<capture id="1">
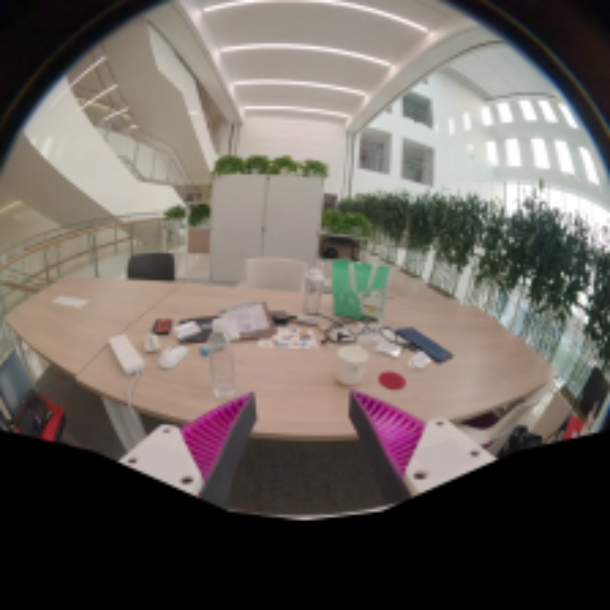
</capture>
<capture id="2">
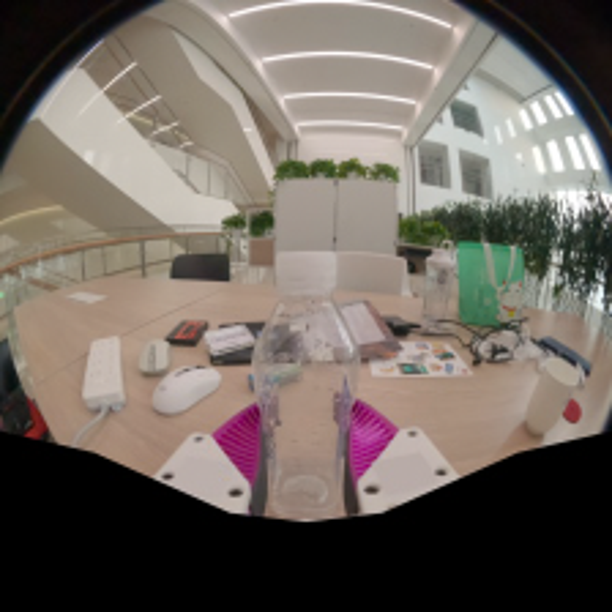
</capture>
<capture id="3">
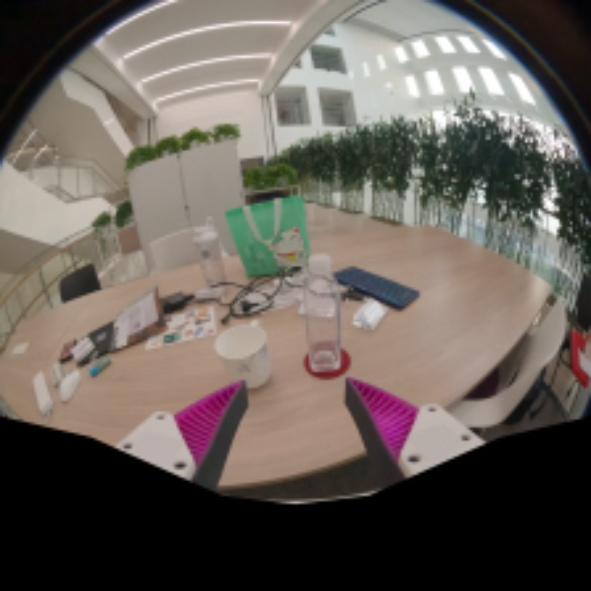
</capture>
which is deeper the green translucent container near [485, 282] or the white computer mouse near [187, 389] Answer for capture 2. the green translucent container
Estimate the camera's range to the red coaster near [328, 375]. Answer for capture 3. 0.4 meters
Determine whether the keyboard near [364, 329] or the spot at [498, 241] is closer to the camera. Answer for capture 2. the keyboard near [364, 329]
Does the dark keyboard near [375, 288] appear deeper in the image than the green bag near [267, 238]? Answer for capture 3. no
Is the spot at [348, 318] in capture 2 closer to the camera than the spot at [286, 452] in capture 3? no
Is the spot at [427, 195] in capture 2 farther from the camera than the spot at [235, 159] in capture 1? yes
